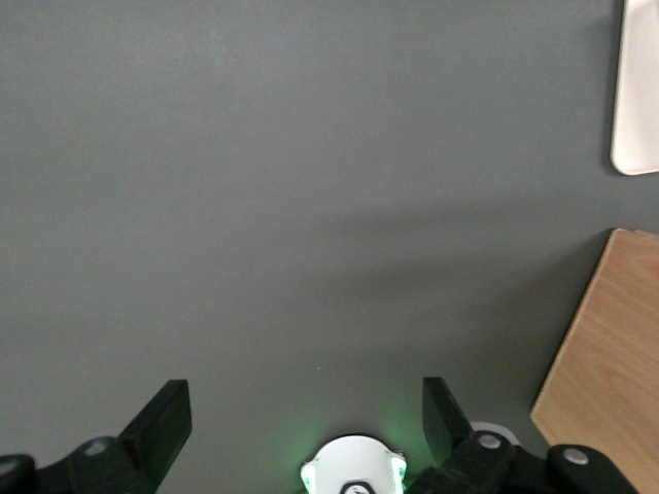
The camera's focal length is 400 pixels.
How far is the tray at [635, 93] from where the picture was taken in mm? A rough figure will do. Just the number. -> 534
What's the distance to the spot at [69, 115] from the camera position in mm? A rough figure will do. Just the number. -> 518
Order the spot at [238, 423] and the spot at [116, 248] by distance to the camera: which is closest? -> spot at [116, 248]
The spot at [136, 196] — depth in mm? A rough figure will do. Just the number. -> 557
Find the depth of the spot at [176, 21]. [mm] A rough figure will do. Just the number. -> 487
